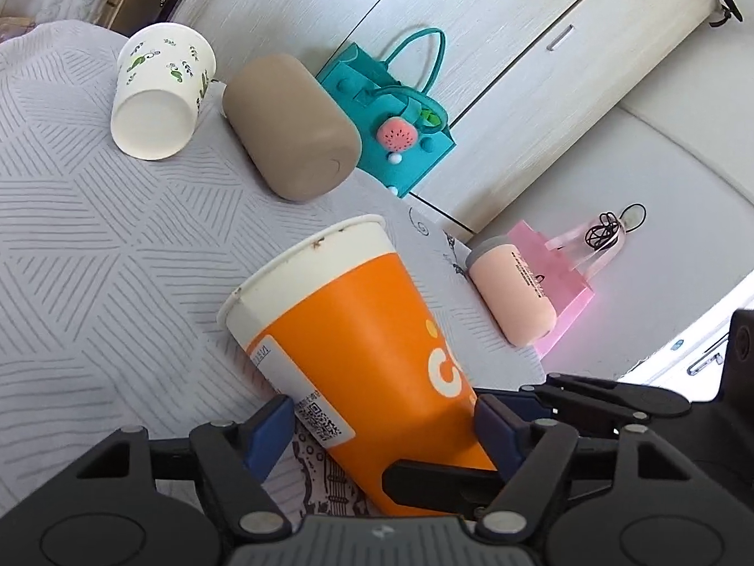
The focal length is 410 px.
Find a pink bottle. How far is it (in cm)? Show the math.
Location: (508, 287)
Edge pixels: (482, 243), (539, 338)
Apparent size = √((539 − 482)² + (338 − 243)²) = 111 px
Physical size ≈ 11.7 cm
Distance = focal length × physical size ÷ apparent size = 410 × 11.7 ÷ 111 = 43.2 cm
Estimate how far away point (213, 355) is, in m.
0.170
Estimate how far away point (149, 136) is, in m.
0.199
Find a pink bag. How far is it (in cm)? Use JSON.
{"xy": [567, 260], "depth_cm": 90.8}
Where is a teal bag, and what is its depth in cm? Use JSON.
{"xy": [361, 82], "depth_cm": 65.0}
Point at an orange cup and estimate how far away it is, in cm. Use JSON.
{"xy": [333, 320], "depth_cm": 14.2}
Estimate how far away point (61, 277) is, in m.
0.134
